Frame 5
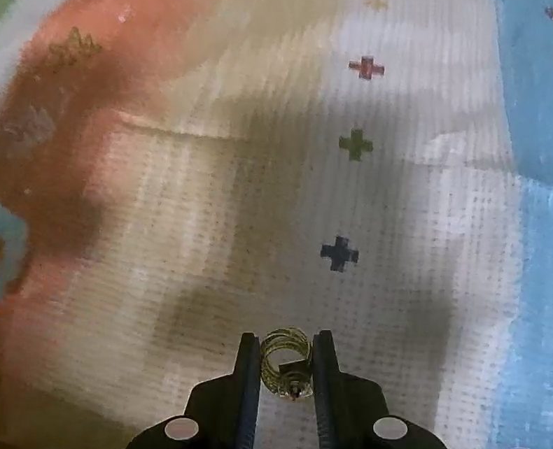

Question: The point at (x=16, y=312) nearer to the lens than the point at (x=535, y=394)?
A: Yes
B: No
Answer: B

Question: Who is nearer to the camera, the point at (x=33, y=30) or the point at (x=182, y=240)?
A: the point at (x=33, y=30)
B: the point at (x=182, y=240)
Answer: B

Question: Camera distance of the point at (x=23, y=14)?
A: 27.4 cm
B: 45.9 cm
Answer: A

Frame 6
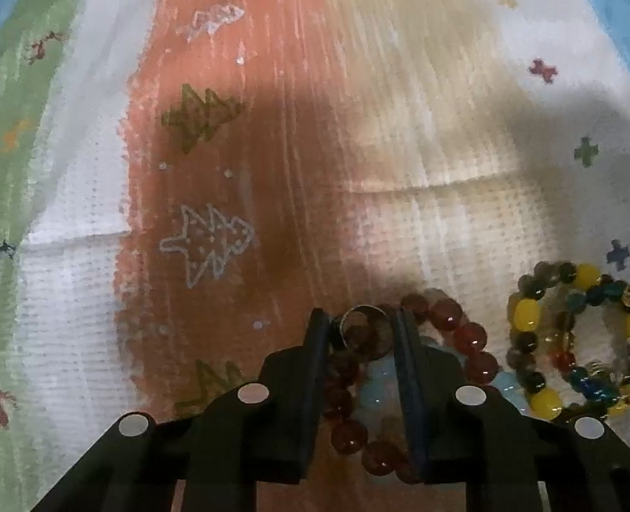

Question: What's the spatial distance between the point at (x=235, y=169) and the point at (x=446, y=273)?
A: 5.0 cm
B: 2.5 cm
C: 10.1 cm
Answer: C

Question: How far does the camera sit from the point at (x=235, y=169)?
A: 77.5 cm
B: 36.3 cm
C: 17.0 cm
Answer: C

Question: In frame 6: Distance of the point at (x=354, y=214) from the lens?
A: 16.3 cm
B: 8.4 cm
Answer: A

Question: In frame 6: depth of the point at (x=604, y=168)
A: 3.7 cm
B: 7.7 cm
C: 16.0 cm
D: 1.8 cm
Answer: C

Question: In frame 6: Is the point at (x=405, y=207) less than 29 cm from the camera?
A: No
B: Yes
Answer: B

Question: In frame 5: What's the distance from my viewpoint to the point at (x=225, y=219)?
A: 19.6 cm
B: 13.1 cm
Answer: A

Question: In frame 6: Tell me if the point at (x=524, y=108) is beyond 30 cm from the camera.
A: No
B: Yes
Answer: A

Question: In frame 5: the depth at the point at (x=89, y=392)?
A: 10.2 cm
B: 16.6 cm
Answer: B

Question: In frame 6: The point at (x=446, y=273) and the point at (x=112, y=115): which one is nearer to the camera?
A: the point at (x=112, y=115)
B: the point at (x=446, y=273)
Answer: B

